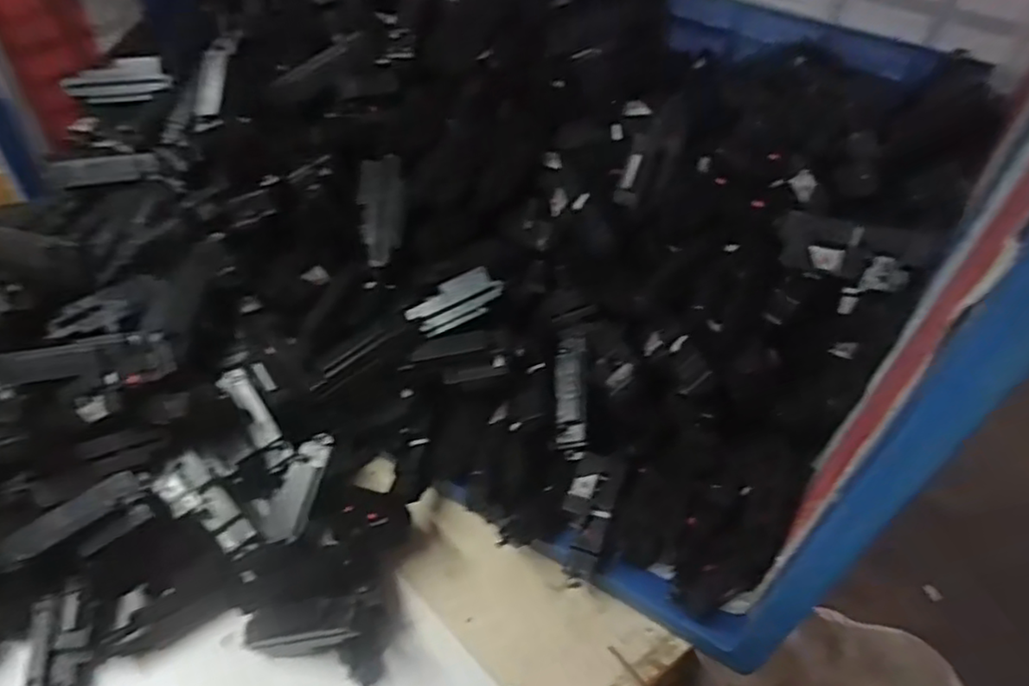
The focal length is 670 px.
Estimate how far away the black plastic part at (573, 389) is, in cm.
53.1
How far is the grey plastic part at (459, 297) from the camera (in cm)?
53.6
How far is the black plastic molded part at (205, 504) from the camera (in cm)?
49.6
